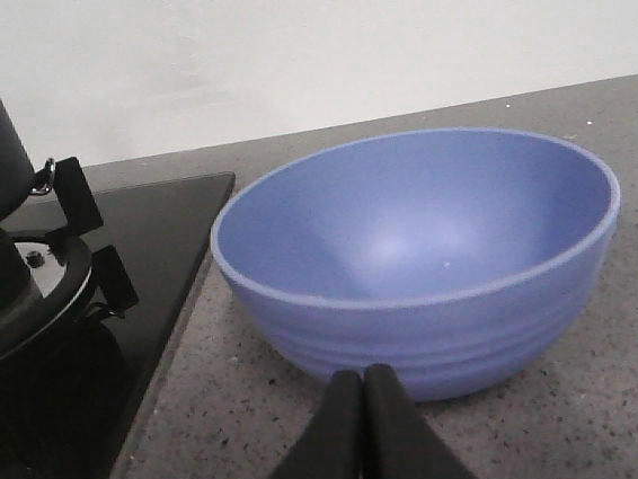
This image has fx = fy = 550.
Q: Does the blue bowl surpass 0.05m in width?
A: Yes
